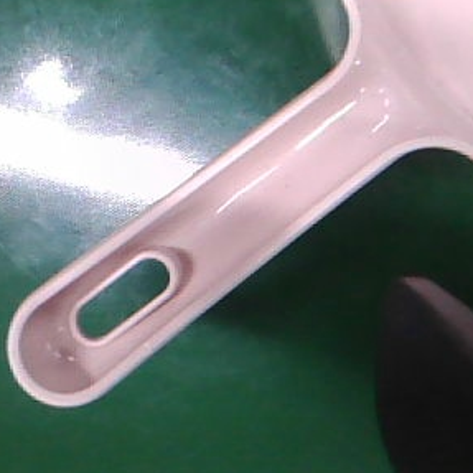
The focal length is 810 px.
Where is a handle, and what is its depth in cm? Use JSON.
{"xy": [221, 224], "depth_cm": 21.3}
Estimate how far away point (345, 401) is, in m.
0.281
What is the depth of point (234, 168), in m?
0.212
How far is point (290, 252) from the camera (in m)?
0.285
